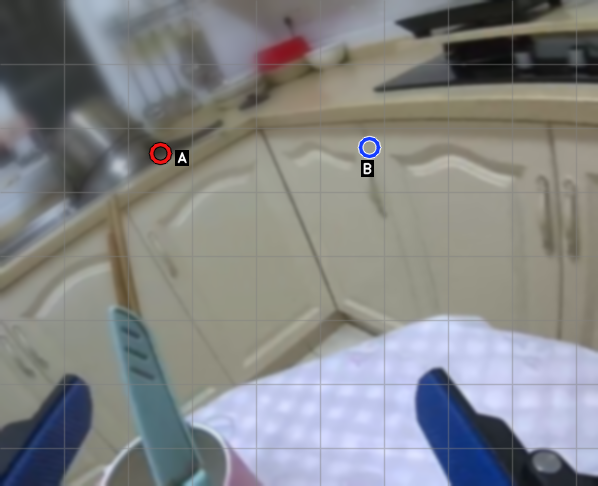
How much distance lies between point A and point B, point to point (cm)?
Estimated: 60.3 centimetres.
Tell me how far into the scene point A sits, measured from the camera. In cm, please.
About 114.2 centimetres from the camera.
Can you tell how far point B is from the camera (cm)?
Around 87.1 centimetres.
